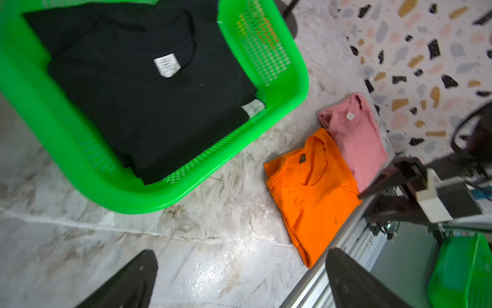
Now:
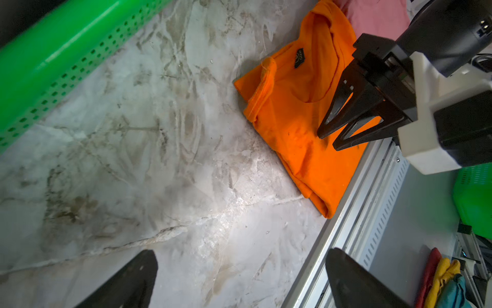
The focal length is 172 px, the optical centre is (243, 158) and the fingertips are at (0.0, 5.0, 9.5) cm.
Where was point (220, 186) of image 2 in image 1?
[244, 221]
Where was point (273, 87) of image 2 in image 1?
[285, 172]
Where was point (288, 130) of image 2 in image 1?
[289, 198]
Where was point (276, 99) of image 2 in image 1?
[285, 179]
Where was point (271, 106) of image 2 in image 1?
[282, 182]
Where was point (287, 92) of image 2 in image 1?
[293, 176]
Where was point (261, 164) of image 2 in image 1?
[270, 215]
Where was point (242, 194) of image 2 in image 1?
[255, 230]
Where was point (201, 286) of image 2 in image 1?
[220, 282]
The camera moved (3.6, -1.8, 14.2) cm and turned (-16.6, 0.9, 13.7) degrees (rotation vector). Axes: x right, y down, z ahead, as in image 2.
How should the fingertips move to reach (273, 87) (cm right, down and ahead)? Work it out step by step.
Match in image 1: (285, 172)
Lens distortion: small, but non-square pixels can throw off triangulation
Depth by eye ≈ 21.3 cm
Right of the camera ≈ 3.7 cm
Down from the camera ≈ -8.3 cm
From the fingertips = (right, down, depth) - fingertips = (3.7, -8.3, 21.3) - (0.0, 5.0, 9.5) = (3.7, -13.3, 11.8) cm
If I closed now, would that point be between the fingertips? no
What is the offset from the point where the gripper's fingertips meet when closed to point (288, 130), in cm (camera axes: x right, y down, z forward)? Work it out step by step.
Match in image 1: (289, 198)
Lens distortion: small
Corrected for the turn = (289, 198) rotated by (16.6, -0.9, -13.7) degrees = (288, 136)
Parallax in y = 136 - 130 = 6 px, too small to triangulate
Depth by eye ≈ 21.3 cm
Right of the camera ≈ 5.6 cm
Down from the camera ≈ -3.2 cm
From the fingertips = (right, down, depth) - fingertips = (5.6, -3.2, 21.3) - (0.0, 5.0, 9.5) = (5.6, -8.2, 11.8) cm
If I closed now, would that point be between the fingertips? no
